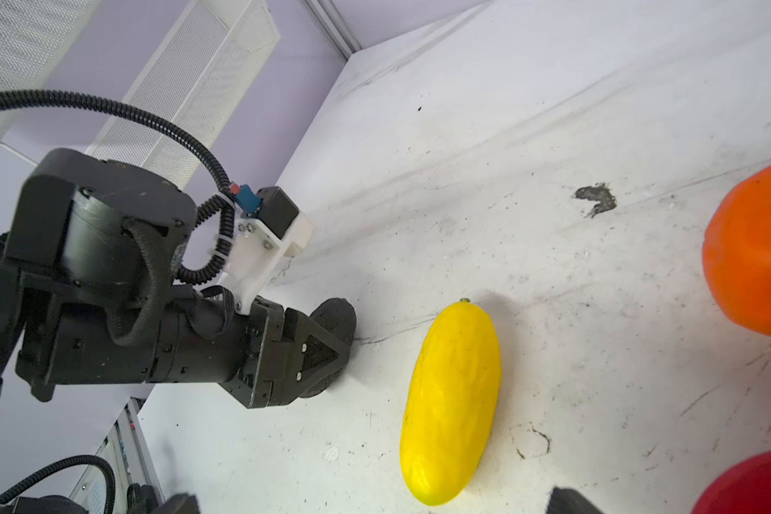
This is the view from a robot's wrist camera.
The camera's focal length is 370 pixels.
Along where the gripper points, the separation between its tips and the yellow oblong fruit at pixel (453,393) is 4.3 inches.
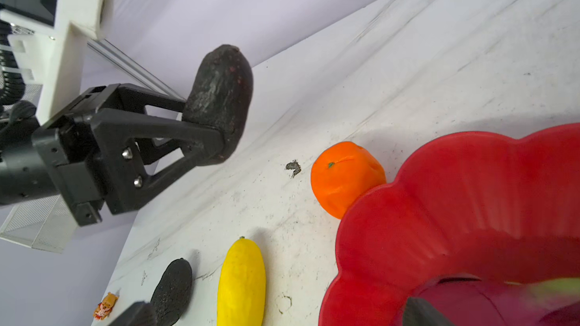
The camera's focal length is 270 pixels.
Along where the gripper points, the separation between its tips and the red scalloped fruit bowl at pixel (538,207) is 3.7 inches.
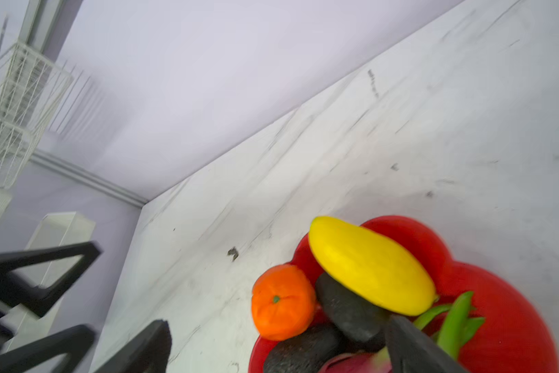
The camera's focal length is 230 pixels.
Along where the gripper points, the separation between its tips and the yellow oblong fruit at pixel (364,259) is 3.9 inches.
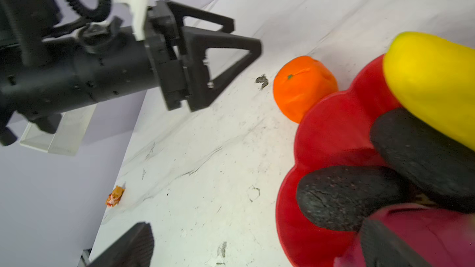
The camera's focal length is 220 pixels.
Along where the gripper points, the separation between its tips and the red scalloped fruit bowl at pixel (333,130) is 5.4 inches.
